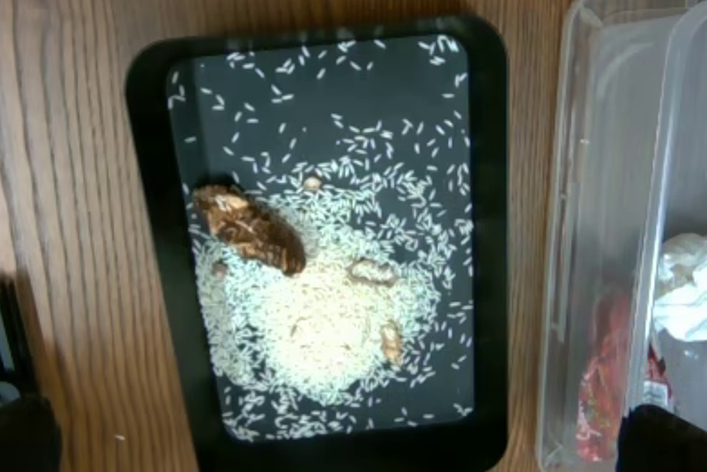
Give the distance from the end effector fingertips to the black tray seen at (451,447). 13.0 inches in a straight line.
